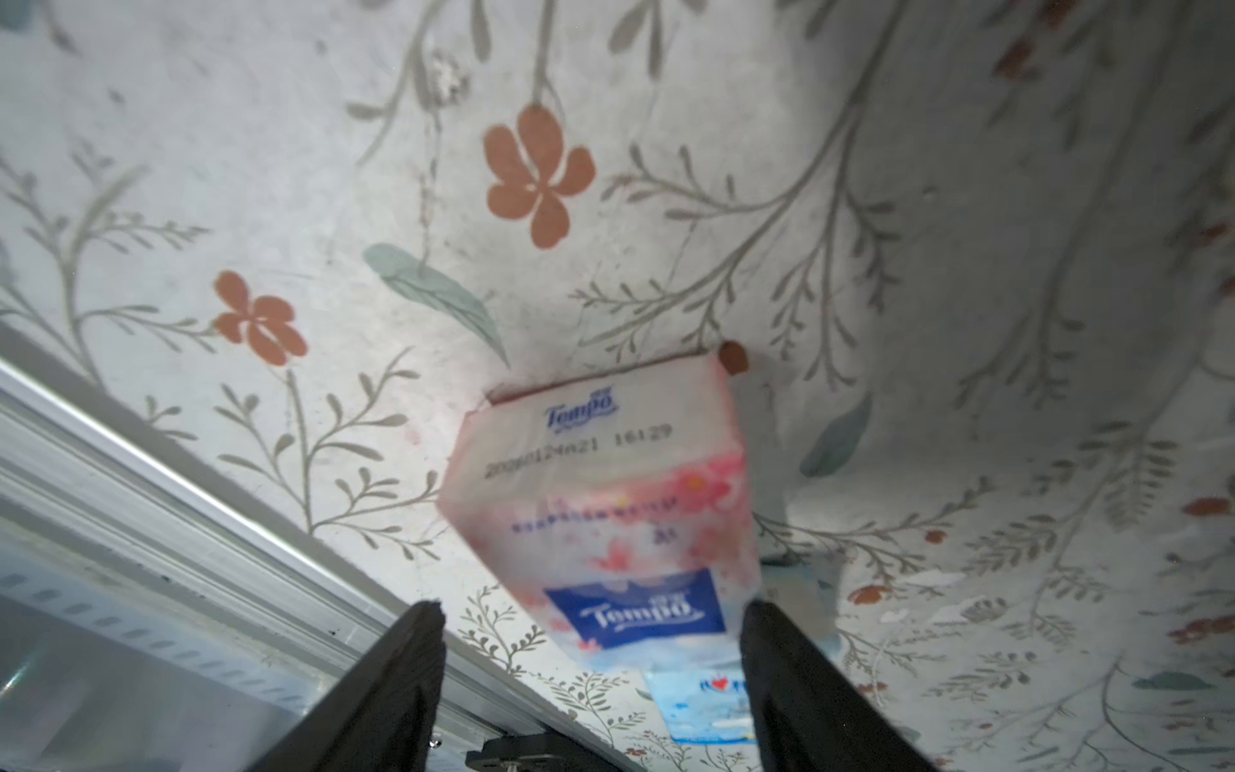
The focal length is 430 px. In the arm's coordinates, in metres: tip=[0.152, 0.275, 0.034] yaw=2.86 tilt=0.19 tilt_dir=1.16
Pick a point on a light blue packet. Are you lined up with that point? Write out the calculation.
Light blue packet: at (709, 709)
Where the gripper would land: (601, 625)
Offset right in the image ≈ 0.032 m
Offset up in the image ≈ -0.053 m
Image right, in the arm's axes = (cos(yaw), sin(yaw)) = (cos(2.86), sin(2.86)) = (-0.961, 0.278)
Image up, in the arm's axes = (-sin(yaw), cos(yaw)) = (-0.278, -0.961)
Move = offset right × image right + offset up × image up = 0.032 × (-0.961, 0.278) + (-0.053) × (-0.278, -0.961) = (-0.016, 0.060) m
Goal = tip + move = (0.152, 0.275) + (-0.016, 0.060) = (0.136, 0.335) m
Length of the move = √((-0.016)² + 0.060²) = 0.062 m
Lined up (within 0.02 m)? 0.062 ≥ 0.02, so no
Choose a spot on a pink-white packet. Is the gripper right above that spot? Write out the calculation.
Pink-white packet: at (601, 507)
Where the gripper would land: (601, 625)
Offset right in the image ≈ -0.001 m
Offset up in the image ≈ 0.041 m
Image right, in the arm's axes = (cos(yaw), sin(yaw)) = (cos(2.86), sin(2.86)) = (-0.961, 0.278)
Image up, in the arm's axes = (-sin(yaw), cos(yaw)) = (-0.278, -0.961)
Move = offset right × image right + offset up × image up = -0.001 × (-0.961, 0.278) + 0.041 × (-0.278, -0.961) = (-0.010, -0.040) m
Goal = tip + move = (0.152, 0.275) + (-0.010, -0.040) = (0.142, 0.235) m
Length of the move = √((-0.010)² + (-0.040)²) = 0.041 m
Lined up (within 0.02 m)? 0.041 ≥ 0.02, so no
